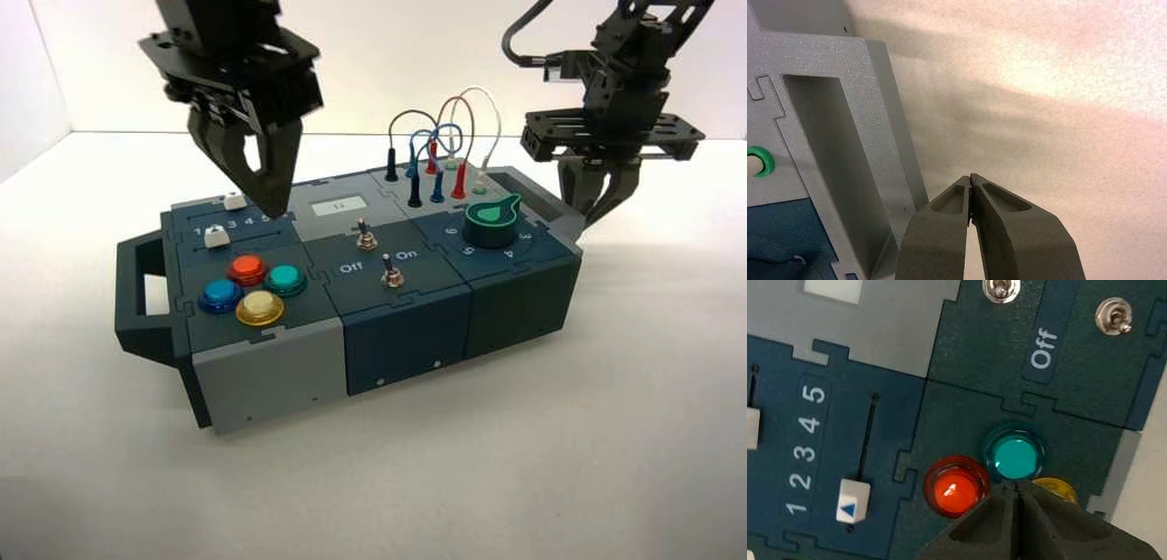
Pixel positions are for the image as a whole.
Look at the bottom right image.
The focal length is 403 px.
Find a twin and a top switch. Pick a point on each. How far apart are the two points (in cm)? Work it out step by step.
Twin: at (1115, 315), depth ≈ 18.7 cm
Top switch: at (1003, 285), depth ≈ 18.3 cm
Difference in the image plane ≈ 5.4 cm
Depth difference = 18.7 - 18.3 = 0.4 cm
Straight-line distance = √(difference in the image plane² + depth difference²) = √(5.4² + 0.4²) = 5.4 cm
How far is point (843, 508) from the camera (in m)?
0.19
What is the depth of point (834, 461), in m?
0.20
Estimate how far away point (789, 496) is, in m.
0.20
